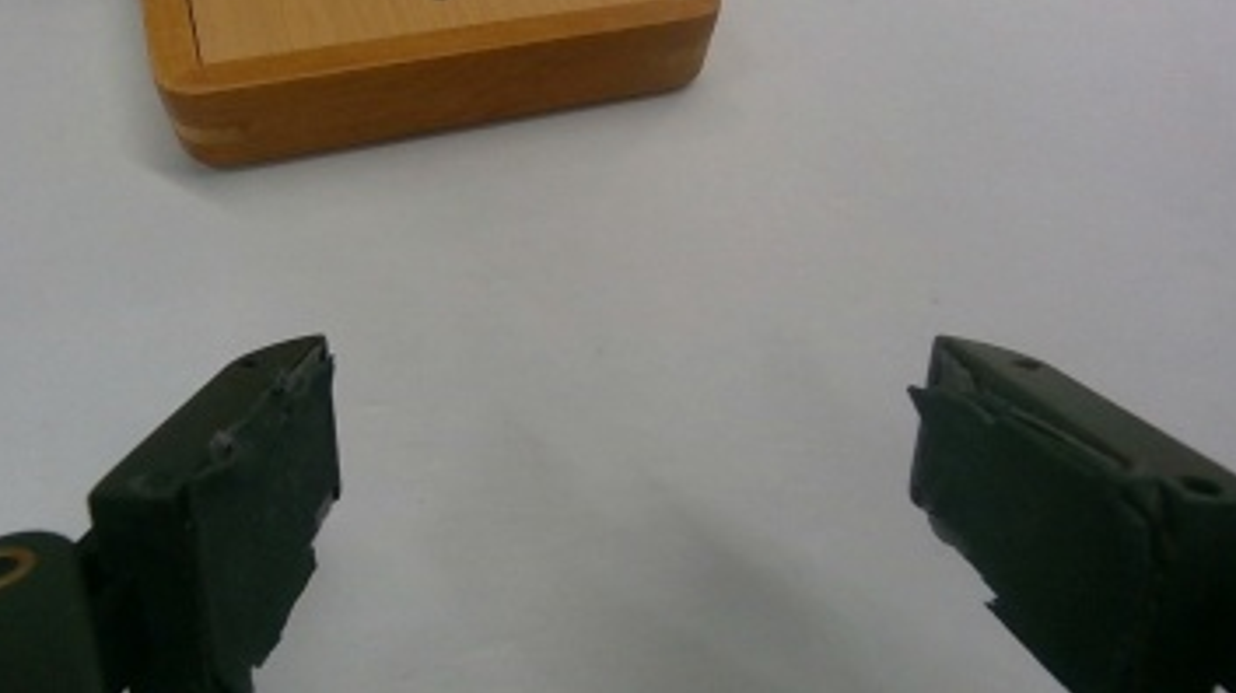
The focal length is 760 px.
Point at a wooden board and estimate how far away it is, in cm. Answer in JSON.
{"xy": [351, 29], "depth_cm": 15.5}
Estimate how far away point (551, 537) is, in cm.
12.7
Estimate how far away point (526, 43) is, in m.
0.158
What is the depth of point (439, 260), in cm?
15.3
